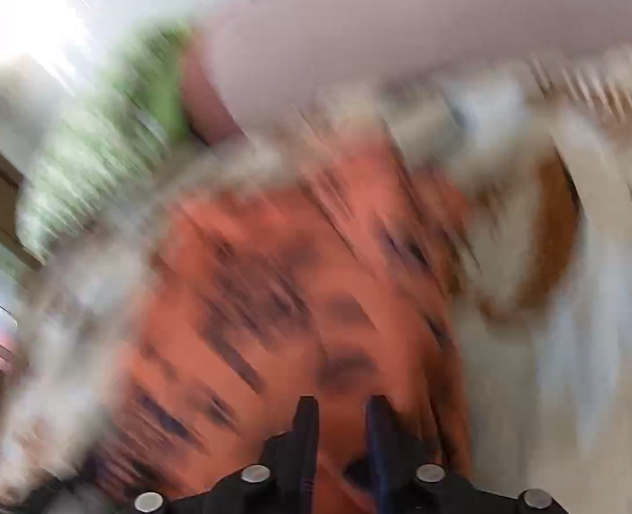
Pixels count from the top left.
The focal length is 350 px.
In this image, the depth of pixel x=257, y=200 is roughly 8 in.
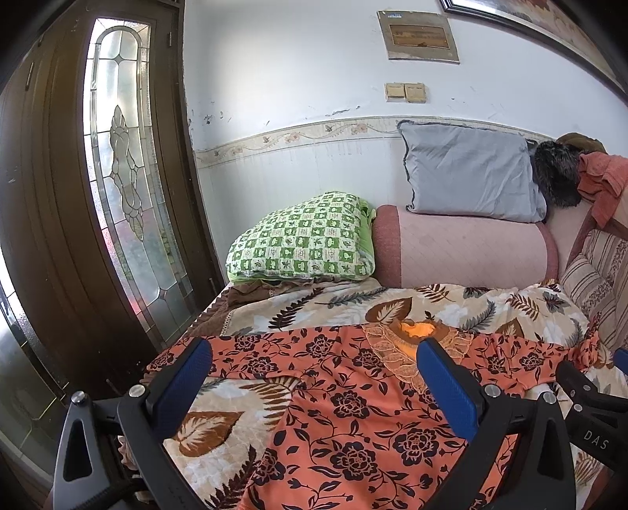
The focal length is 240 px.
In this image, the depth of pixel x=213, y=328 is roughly 26 in.
